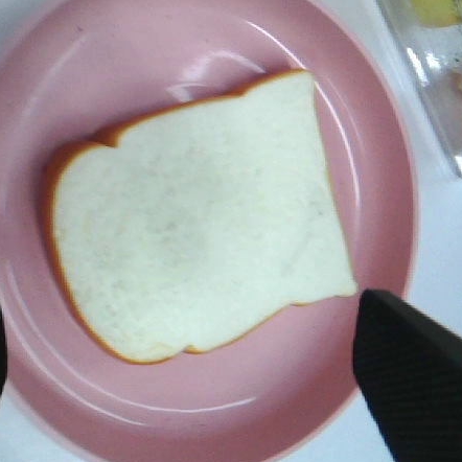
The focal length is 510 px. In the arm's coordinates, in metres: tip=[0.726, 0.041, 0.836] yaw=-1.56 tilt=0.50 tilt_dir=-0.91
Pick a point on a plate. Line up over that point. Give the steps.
Plate: pixel (137, 41)
Where the gripper would land: (90, 264)
Gap right in the picture ~ 0.025 m
Gap up in the picture ~ 0.088 m
Picture right, in the arm's axes = (cos(yaw), sin(yaw)) = (cos(-1.56), sin(-1.56)) = (0.011, -1.000)
Picture up, in the arm's axes = (-sin(yaw), cos(yaw)) = (1.000, 0.011)
Move = gap right * picture right + gap up * picture up = 0.025 * (0.011, -1.000) + 0.088 * (1.000, 0.011) = (0.088, -0.024) m
Goal = tip + move = (0.726, 0.041) + (0.088, -0.024) = (0.814, 0.017) m
Length of the move = sqrt(0.088**2 + (-0.024)**2) = 0.091 m
Lined up already (within 0.02 m)? 0.091 >= 0.02, so no
